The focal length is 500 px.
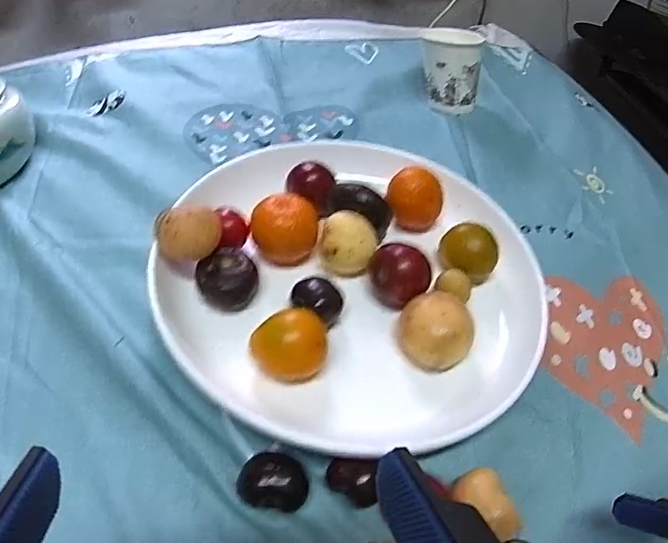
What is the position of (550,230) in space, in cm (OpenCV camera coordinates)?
(18.9, -3.8, 40.2)

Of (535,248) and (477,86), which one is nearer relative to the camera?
(535,248)

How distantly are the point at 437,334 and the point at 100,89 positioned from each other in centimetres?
44.9

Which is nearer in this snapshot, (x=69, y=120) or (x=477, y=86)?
(x=69, y=120)

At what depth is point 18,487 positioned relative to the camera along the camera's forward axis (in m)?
0.078

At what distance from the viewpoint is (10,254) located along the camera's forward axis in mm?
318

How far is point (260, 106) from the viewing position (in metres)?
0.483

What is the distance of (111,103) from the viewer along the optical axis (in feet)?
1.525

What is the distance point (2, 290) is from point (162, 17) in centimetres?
90.1

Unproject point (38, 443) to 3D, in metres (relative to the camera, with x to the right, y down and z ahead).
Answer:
(-0.162, 0.096, 0.229)

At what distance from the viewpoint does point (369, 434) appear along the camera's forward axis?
25.3 cm

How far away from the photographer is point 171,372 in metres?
0.272

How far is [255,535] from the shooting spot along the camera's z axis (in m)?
0.220

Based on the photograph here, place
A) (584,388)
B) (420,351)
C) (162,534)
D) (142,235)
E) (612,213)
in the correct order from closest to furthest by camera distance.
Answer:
(162,534)
(420,351)
(584,388)
(142,235)
(612,213)

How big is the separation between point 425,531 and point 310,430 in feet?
0.524

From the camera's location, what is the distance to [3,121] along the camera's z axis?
0.347 metres

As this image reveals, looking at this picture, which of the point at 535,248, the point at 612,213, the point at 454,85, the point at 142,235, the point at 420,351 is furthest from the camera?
the point at 454,85

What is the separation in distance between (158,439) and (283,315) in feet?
0.316

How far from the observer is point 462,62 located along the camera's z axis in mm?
468

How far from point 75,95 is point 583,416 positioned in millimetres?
572

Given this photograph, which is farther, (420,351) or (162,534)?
(420,351)

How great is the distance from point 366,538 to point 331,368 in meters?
0.099

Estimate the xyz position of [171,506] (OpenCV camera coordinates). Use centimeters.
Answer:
(-7.8, 12.0, 22.2)
